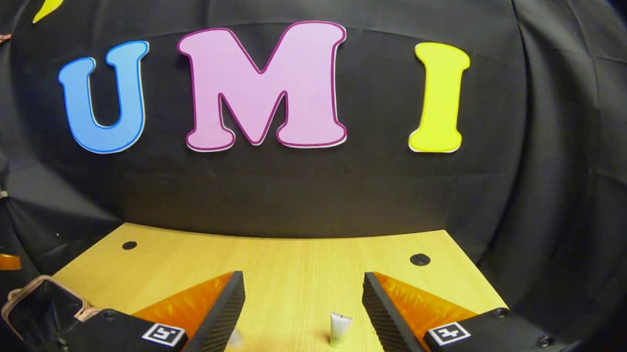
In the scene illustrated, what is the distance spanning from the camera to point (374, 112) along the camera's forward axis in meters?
0.502

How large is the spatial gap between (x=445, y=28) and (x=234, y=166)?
634 mm

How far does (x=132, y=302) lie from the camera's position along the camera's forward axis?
38.1 cm

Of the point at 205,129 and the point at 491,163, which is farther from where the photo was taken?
the point at 491,163

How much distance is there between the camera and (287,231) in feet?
2.188

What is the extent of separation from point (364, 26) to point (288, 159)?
373mm

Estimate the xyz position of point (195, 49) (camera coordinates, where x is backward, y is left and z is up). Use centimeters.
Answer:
(-41.0, 24.3, 30.0)

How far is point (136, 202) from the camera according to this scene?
60.5 centimetres

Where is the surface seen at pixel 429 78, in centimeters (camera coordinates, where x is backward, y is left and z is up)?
(-47.0, -26.5, 24.4)

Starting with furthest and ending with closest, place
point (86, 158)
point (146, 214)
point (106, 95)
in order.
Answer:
1. point (146, 214)
2. point (86, 158)
3. point (106, 95)

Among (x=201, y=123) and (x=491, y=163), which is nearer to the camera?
(x=201, y=123)

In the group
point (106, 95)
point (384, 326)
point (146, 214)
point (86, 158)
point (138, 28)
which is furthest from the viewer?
point (146, 214)

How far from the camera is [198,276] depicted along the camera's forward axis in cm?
51.5

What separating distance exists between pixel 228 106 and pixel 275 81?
11.3 cm

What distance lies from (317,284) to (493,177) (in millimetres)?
596

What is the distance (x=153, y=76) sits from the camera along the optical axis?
0.424m

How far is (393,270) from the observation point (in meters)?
0.540

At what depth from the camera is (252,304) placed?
1.461 ft

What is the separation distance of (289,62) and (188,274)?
607 millimetres

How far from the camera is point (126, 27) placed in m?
0.352

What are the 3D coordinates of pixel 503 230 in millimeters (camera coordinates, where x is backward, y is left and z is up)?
(-637, -649, -215)

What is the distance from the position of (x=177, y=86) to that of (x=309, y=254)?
1.852 feet

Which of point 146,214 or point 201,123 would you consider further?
point 146,214
